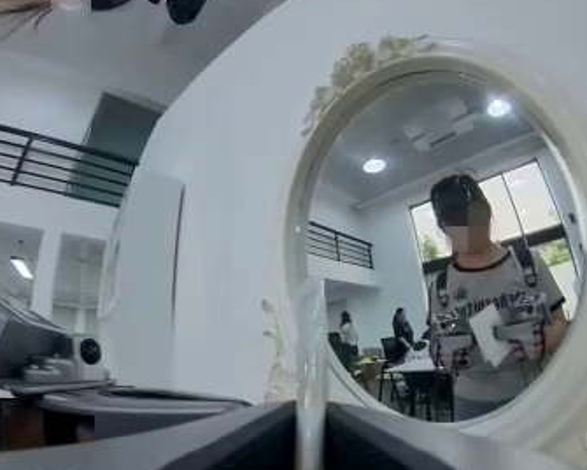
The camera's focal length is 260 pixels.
(1) The point at (97,202) — depth, in meters? Answer in JSON.
Solution: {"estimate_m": 2.99}
(2) How far off is the point at (88,132) from the point at (386,270), in meters? Answer in JSON.
Solution: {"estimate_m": 4.44}
(3) Going by depth from the camera, is the point at (235,323) the nearer one relative to the point at (386,270)? Answer in JSON.
Solution: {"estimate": false}
(4) Please determine how far apart the point at (90,223) and the point at (205,90) are. I need it in meters. Answer in JSON.
Solution: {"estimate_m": 2.46}
(5) which one is more distant the point at (88,132) or the point at (205,90)
Answer in JSON.
Solution: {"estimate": "point at (88,132)"}
(6) Are the camera and the point at (90,223) separated by more than 4.3 metres? Answer in JSON.
Solution: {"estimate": false}
(7) Estimate the distance from the camera to the point at (516,404). I need it in meters. Answer in JSON.
Solution: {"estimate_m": 0.19}
